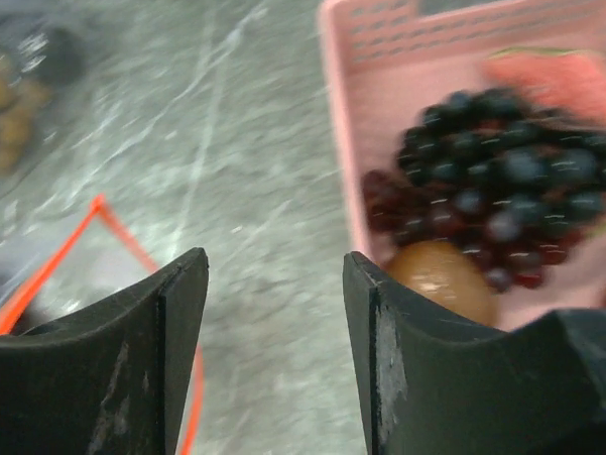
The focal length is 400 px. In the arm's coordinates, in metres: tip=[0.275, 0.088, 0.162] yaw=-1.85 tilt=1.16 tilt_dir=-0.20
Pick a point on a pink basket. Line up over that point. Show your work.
Pink basket: pixel (384, 31)
Going straight down, the gripper lands at: (323, 287)
Offset right in the picture ≈ 0.054 m
Offset up in the picture ≈ 0.175 m
Picture right, in the arm's axes = (cos(yaw), sin(yaw)) = (cos(-1.85), sin(-1.85)) = (-0.276, -0.961)
Picture up, in the arm's axes = (-sin(yaw), cos(yaw)) = (0.961, -0.276)
Move = offset right × picture right + offset up × picture up = 0.054 × (-0.276, -0.961) + 0.175 × (0.961, -0.276) = (0.153, -0.100) m
New position = tip + move = (0.275, 0.088) + (0.153, -0.100) = (0.428, -0.012) m
Distance to move = √(0.153² + (-0.100)²) = 0.183 m
Lined up already (within 0.02 m)? 0.183 ≥ 0.02, so no
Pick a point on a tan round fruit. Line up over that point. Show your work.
Tan round fruit: pixel (445, 278)
Going straight down, the gripper lands at: (323, 287)
Offset right in the picture ≈ 0.073 m
Offset up in the picture ≈ -0.002 m
Picture right, in the arm's axes = (cos(yaw), sin(yaw)) = (cos(-1.85), sin(-1.85)) = (-0.276, -0.961)
Picture up, in the arm's axes = (-sin(yaw), cos(yaw)) = (0.961, -0.276)
Move = offset right × picture right + offset up × picture up = 0.073 × (-0.276, -0.961) + (-0.002) × (0.961, -0.276) = (-0.022, -0.070) m
New position = tip + move = (0.275, 0.088) + (-0.022, -0.070) = (0.253, 0.018) m
Distance to move = √((-0.022)² + (-0.070)²) = 0.073 m
Lined up already (within 0.02 m)? 0.073 ≥ 0.02, so no
